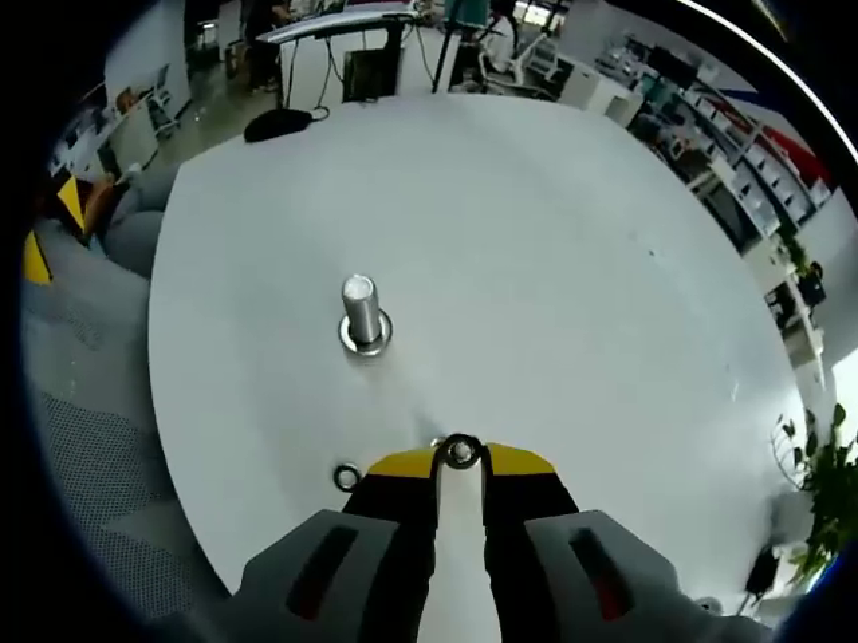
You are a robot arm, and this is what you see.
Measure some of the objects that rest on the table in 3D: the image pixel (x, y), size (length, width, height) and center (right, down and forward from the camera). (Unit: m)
silver metal bolt: [365, 328]; [0.035, 0.026, 0.068]; [-0.040, 0.001, 0.169] m

